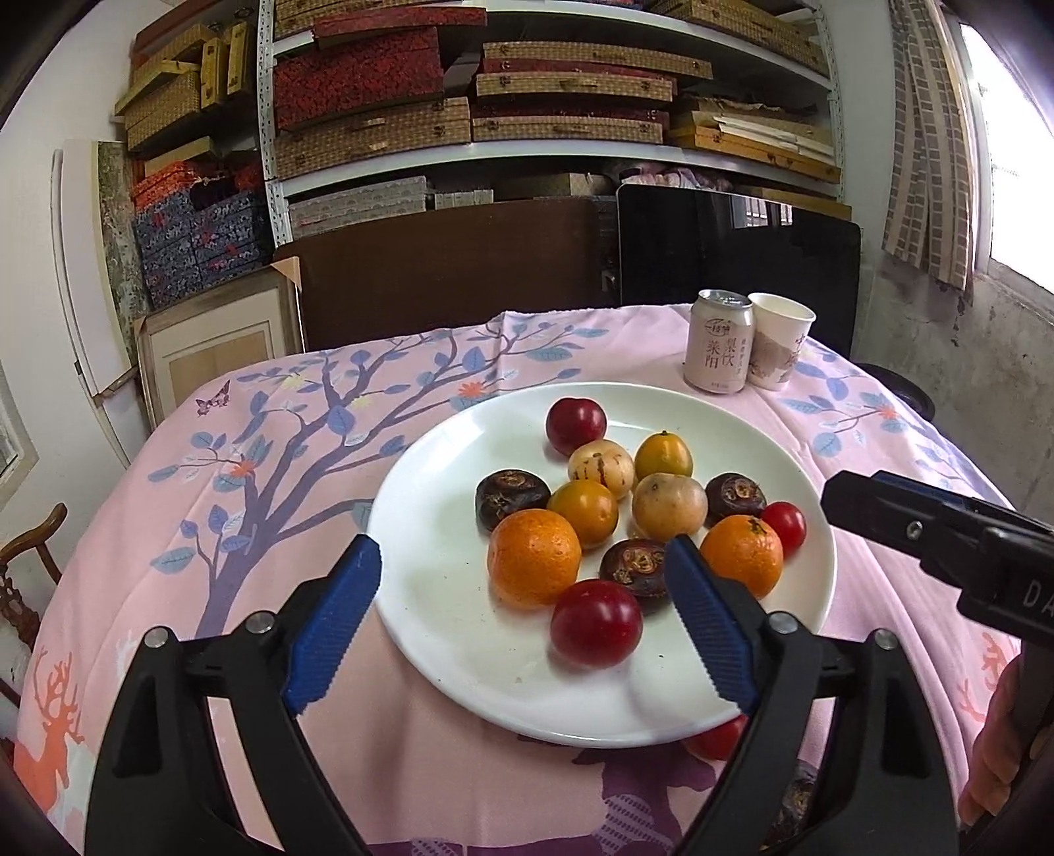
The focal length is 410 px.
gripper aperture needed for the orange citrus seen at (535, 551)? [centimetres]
approx. 4.1 cm

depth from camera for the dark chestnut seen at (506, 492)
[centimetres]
approx. 22.2 cm

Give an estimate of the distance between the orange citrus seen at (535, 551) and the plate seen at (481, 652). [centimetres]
approx. 5.4 cm

